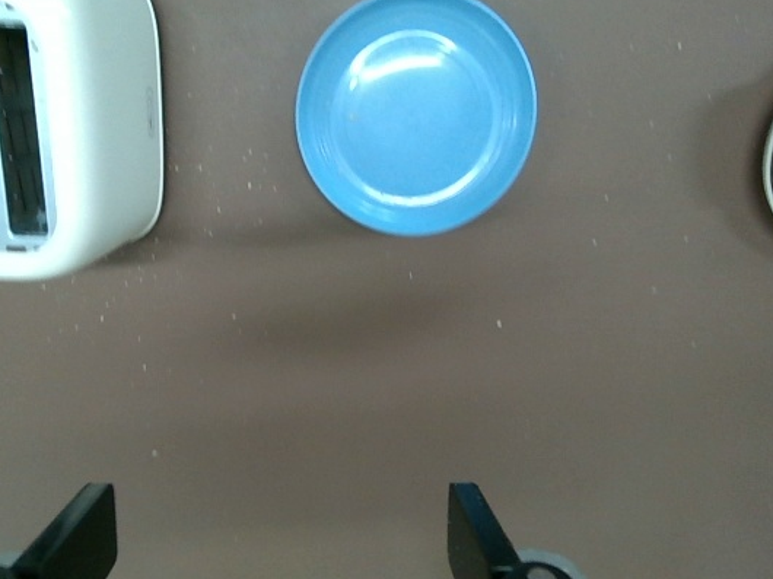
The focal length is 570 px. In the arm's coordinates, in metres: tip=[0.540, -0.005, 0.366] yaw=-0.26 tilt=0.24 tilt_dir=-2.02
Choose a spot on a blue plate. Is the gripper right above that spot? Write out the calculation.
Blue plate: at (417, 99)
Where the gripper would land: (326, 218)
Error right in the picture ≈ 0.080 m
Error up in the picture ≈ 0.103 m
Picture right, in the arm's axes = (cos(yaw), sin(yaw)) = (cos(-0.26), sin(-0.26)) = (0.966, -0.257)
Picture up, in the arm's axes = (-sin(yaw), cos(yaw)) = (0.257, 0.966)
Move = error right · picture right + error up · picture up = 0.080 · (0.966, -0.257) + 0.103 · (0.257, 0.966) = (0.104, 0.079) m
New position = tip + move = (0.540, -0.005) + (0.104, 0.079) = (0.644, 0.074) m
Length of the move = √(0.104² + 0.079²) = 0.131 m
Lined up (within 0.02 m)? 0.131 ≥ 0.02, so no
